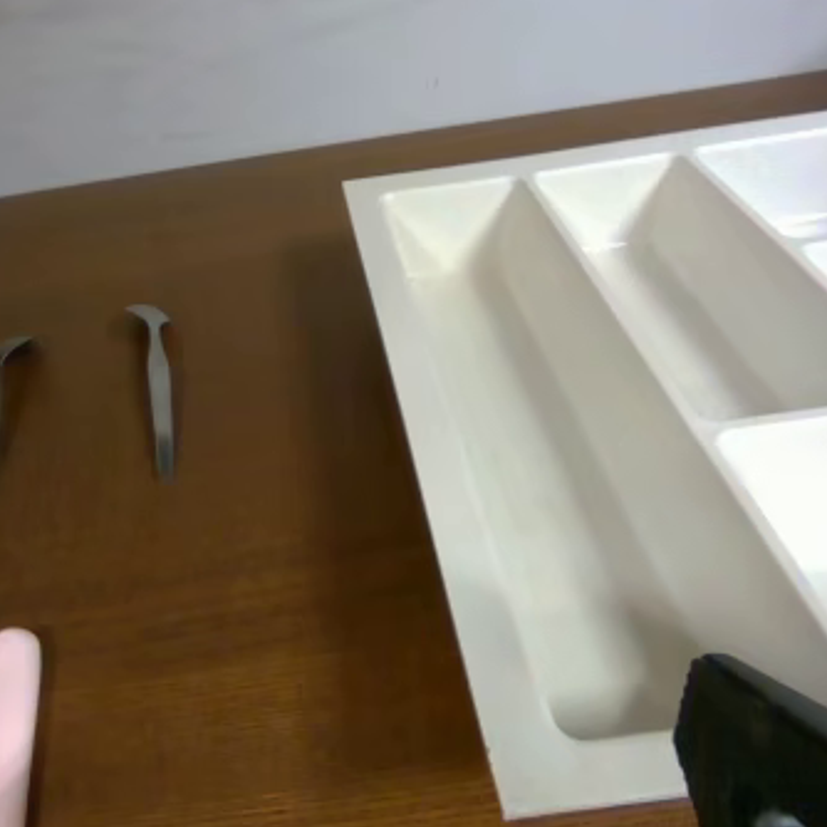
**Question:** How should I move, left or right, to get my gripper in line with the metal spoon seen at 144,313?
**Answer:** Looks like left.

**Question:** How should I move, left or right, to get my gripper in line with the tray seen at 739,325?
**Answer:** Looks like right.

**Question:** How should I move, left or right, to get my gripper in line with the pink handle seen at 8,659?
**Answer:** Looks like left.

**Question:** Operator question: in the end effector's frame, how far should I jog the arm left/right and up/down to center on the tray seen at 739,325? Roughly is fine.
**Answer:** To line the gripper up with the tray seen at 739,325 in its own frame, it should move 19 cm to the right and 5 cm down.

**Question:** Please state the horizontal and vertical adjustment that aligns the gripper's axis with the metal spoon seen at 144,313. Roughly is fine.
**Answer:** Aligning the claw with the metal spoon seen at 144,313 in the gripper frame takes 9 cm to the left and 7 cm down.

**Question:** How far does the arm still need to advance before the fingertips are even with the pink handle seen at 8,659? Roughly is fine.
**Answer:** Looks like 14 cm.

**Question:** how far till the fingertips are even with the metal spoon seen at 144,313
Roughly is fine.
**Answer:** Something like 35 cm.

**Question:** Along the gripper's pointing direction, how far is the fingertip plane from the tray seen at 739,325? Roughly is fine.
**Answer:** 27 cm ahead.

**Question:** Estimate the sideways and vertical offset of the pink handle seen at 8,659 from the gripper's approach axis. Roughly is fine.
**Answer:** The gripper should go 10 cm to the left and 12 cm down.

